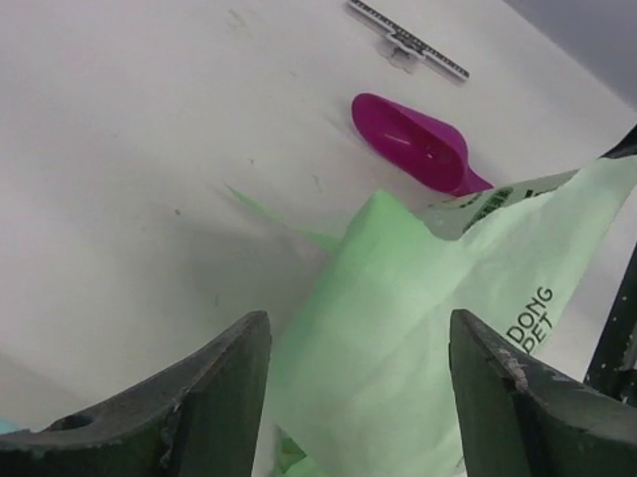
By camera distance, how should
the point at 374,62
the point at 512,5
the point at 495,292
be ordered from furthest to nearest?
the point at 512,5
the point at 374,62
the point at 495,292

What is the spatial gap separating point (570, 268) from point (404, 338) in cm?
7.9

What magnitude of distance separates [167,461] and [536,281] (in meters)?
0.170

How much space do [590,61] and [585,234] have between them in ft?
1.863

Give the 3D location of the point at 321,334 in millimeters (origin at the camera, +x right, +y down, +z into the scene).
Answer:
(1, 36, 191)

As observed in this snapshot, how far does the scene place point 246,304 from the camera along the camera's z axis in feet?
1.314

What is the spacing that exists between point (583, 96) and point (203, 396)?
2.097 ft

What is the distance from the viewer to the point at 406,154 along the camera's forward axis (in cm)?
46.7

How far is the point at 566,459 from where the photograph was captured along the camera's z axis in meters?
0.060

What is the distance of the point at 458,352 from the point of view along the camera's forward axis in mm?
130

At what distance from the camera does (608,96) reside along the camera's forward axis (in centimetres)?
60.7

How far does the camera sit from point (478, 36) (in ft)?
1.898

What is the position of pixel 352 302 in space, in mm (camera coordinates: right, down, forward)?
(13, 24, 193)

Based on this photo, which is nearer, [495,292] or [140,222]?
[495,292]

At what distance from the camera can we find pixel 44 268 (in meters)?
0.374

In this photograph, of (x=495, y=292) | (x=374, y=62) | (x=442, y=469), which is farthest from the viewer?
(x=374, y=62)

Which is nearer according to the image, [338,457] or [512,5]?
[338,457]

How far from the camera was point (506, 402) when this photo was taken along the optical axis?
0.086 meters

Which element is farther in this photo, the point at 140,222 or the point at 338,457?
the point at 140,222

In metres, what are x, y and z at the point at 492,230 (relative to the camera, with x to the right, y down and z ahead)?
(0.075, -0.003, 0.214)

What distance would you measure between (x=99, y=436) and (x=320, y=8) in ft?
1.741

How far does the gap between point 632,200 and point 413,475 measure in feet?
1.678

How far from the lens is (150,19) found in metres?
0.470
